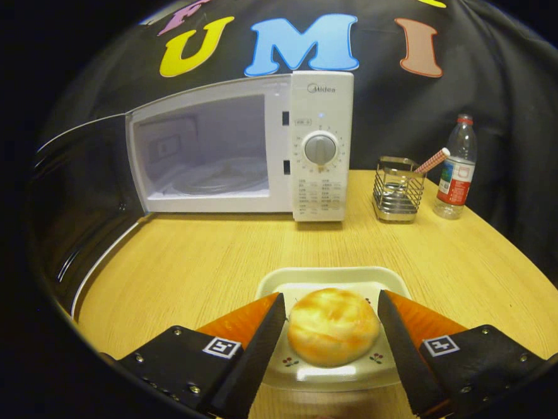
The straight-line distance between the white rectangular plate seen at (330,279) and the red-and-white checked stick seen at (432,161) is 22.9 centimeters.
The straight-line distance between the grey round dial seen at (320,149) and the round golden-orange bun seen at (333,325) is 21.5 centimeters.
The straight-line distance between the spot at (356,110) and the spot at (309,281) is 51.7 centimeters.
